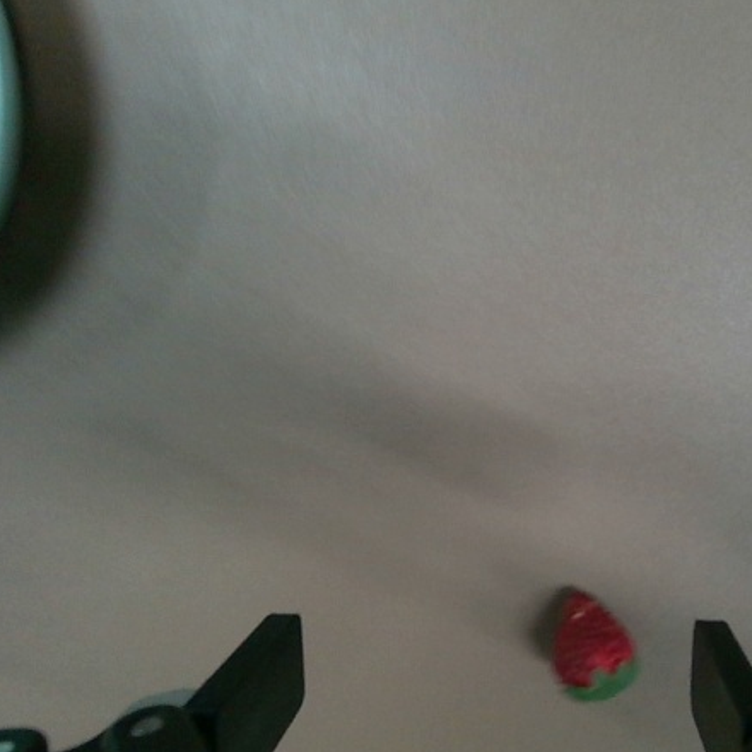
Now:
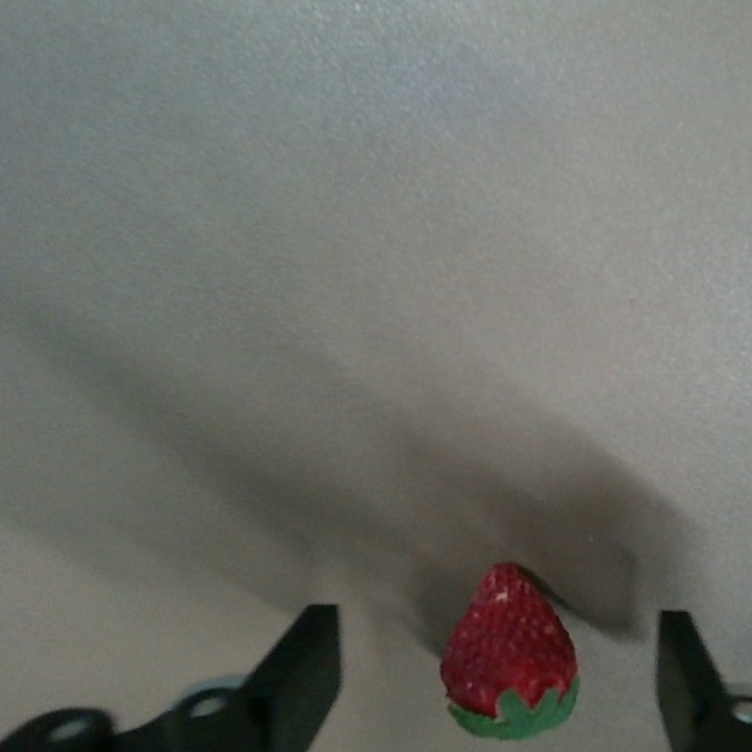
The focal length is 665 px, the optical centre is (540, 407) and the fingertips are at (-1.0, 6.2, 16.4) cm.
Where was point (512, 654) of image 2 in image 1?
[594, 648]
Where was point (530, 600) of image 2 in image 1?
[597, 613]
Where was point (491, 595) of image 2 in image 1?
[573, 614]
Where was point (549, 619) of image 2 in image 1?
[611, 621]
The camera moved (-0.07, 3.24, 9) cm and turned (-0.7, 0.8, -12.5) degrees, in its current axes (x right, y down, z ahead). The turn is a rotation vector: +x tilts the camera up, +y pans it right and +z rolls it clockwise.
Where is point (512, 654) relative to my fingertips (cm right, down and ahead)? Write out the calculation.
Match in image 1: (594, 648)
Lens distortion: small, but the point shifts too little to triangulate reliably
Depth ≈ 13.5 cm
Right of the camera = (x − centre x) × depth ÷ focal length = (512 − 540) × 13.5 ÷ 665 = -0.6 cm
Down from the camera = (y − centre y) × depth ÷ focal length = (654 − 407) × 13.5 ÷ 665 = 5.0 cm
Offset = (right, down, depth) − fingertips = (-0.6, 5.0, 13.5) − (-1.0, 6.2, 16.4) = (0.4, -1.2, -2.9) cm
Would closing now pinch that exact spot? maybe
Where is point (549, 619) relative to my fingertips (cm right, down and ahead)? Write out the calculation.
Match in image 1: (611, 621)
Lens distortion: small
Without the rotation = (611, 621) rotated by (0.7, -0.8, 12.5) degrees = (555, 621)
Disparity in x = 555 − 549 = 6 px, too small to triangulate
Depth ≈ 14.5 cm
Right of the camera = (x − centre x) × depth ÷ focal length = (549 − 540) × 14.5 ÷ 665 = 0.2 cm
Down from the camera = (y − centre y) × depth ÷ focal length = (619 − 407) × 14.5 ÷ 665 = 4.6 cm
Offset = (right, down, depth) − fingertips = (0.2, 4.6, 14.5) − (-1.0, 6.2, 16.4) = (1.2, -1.6, -1.9) cm
Would closing now pinch that exact spot? maybe
